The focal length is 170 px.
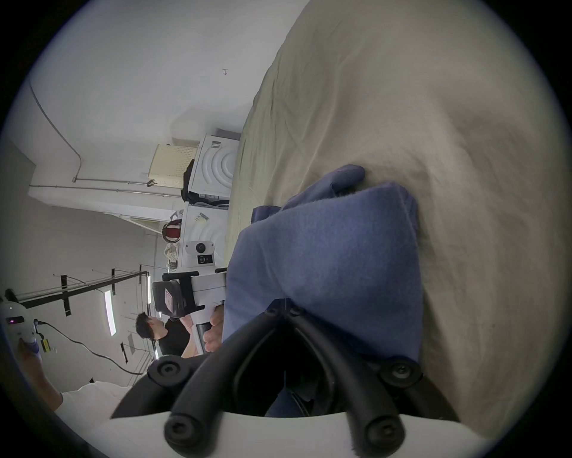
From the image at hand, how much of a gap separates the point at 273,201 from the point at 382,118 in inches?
6.68

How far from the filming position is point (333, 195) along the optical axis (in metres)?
0.103

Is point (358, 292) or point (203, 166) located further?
point (203, 166)

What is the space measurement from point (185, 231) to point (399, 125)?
4.143ft

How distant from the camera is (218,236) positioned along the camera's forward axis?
1156mm

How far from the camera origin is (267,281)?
11.8 centimetres

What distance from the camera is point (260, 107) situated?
1.636 feet

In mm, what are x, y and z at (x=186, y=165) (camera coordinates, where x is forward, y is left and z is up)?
(1338, 930, 601)

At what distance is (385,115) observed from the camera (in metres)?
0.071

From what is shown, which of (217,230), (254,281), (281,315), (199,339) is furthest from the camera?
(217,230)

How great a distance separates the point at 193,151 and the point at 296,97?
1.608 m

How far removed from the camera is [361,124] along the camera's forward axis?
8.8cm

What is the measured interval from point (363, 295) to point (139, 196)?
253.7cm

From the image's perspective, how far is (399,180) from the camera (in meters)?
0.067

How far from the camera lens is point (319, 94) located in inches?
5.31

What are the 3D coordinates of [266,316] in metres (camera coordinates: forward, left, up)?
(0.083, 0.011, -0.047)

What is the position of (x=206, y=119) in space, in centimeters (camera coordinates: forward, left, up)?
(117.6, 69.6, 96.3)

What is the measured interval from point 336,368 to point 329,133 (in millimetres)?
148

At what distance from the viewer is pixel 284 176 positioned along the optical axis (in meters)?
0.202

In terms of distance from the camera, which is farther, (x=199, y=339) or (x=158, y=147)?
(x=158, y=147)

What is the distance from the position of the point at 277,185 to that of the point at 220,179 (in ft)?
3.835

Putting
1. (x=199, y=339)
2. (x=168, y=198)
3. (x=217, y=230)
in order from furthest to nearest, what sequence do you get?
(x=168, y=198) > (x=217, y=230) > (x=199, y=339)

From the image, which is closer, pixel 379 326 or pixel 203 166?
pixel 379 326
